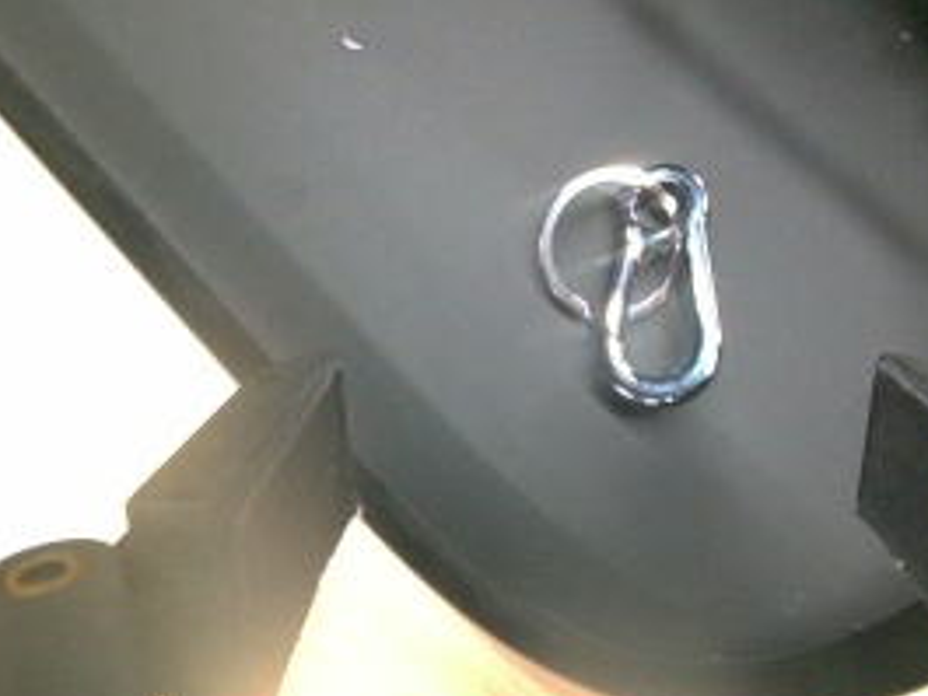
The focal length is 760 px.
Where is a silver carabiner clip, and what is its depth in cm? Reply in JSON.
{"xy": [667, 190], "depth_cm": 15.8}
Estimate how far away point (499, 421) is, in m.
0.152
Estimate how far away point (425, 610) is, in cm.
14.8
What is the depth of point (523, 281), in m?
0.156
